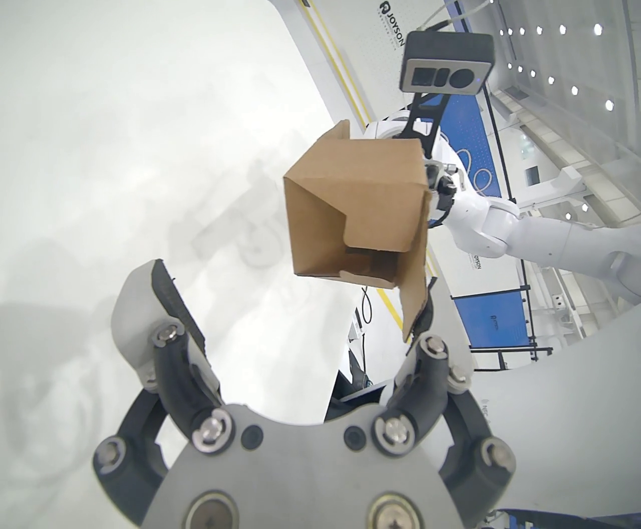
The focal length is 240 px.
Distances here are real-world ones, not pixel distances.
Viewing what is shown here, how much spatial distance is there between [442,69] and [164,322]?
0.25 m

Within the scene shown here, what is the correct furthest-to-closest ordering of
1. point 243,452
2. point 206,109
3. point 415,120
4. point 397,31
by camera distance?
point 397,31, point 206,109, point 415,120, point 243,452

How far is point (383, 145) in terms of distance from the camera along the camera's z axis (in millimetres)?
164

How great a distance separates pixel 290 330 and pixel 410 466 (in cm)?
30.0

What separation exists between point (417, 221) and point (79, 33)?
1.098 feet

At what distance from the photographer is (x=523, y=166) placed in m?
4.40

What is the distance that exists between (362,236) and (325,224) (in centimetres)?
2.6

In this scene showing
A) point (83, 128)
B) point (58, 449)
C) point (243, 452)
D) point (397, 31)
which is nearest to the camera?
point (243, 452)

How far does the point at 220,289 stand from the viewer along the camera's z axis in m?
0.27

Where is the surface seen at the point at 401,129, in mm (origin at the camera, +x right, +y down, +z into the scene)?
(114, -165, 279)

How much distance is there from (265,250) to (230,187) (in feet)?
0.30

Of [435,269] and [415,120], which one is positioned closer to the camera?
[415,120]

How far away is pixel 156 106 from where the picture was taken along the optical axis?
24.1cm

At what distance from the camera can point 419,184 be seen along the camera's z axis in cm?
12.2

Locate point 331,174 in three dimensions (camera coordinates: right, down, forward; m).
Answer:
(0.015, -0.054, 0.137)

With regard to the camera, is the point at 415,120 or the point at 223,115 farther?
the point at 223,115

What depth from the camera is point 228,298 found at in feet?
0.89

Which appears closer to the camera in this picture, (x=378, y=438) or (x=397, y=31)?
(x=378, y=438)

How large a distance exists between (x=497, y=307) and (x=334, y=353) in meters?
4.08

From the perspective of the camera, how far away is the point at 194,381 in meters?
0.07

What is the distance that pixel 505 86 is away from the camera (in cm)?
467.0

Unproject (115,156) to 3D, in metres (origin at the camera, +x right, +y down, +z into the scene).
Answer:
(-0.170, -0.100, 0.204)

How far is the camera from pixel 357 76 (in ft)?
8.13
